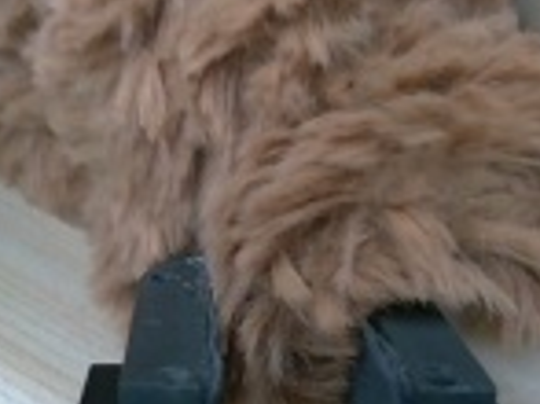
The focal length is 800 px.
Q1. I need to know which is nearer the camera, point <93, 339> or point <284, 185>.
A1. point <284, 185>

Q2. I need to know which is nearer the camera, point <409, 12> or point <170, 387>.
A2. point <170, 387>

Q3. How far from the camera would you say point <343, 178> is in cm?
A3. 9.1 cm

